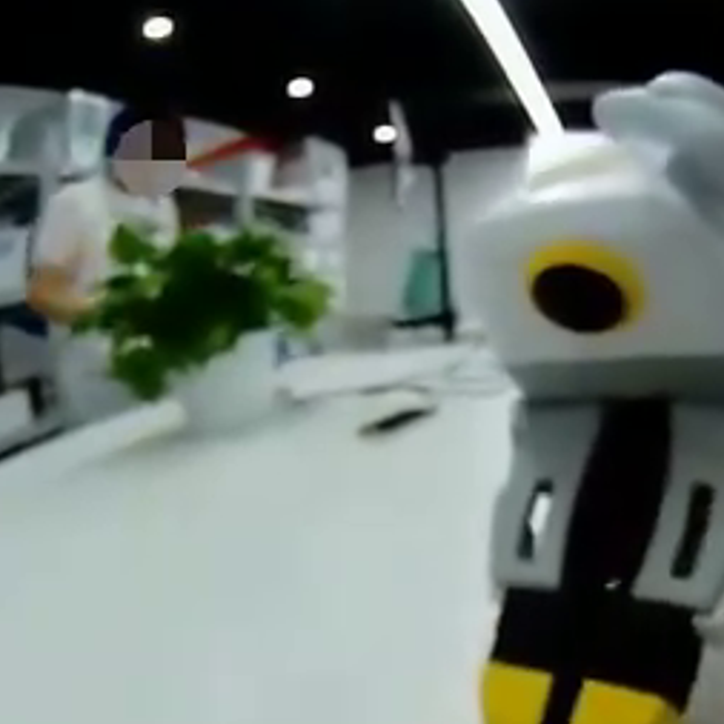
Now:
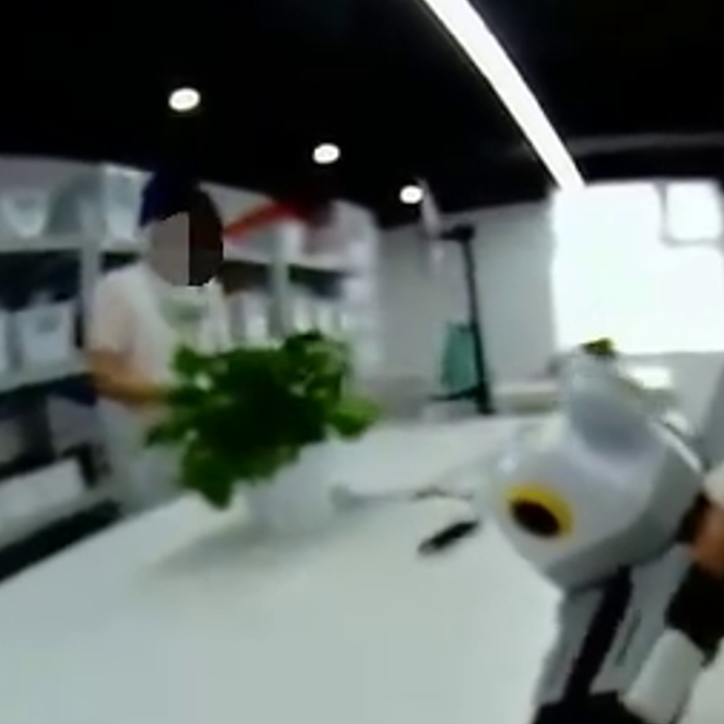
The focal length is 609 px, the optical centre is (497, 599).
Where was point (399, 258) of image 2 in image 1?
[368, 197]
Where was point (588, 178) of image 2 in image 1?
[567, 125]
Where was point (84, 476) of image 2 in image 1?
[32, 407]
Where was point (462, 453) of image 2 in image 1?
[418, 364]
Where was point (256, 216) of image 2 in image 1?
[224, 148]
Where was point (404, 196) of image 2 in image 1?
[378, 135]
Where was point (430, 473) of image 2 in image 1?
[383, 376]
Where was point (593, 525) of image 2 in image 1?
moved
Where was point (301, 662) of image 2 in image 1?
[206, 534]
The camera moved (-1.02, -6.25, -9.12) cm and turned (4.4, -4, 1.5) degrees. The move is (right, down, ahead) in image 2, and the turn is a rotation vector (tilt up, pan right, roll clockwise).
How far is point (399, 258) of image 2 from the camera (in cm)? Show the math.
Match in image 1: (368, 197)
Lens distortion: too large to triangulate
Depth ≈ 441.5 cm
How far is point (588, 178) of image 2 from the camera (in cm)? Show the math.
Match in image 1: (567, 125)
Lens distortion: too large to triangulate
Depth ≈ 418.5 cm
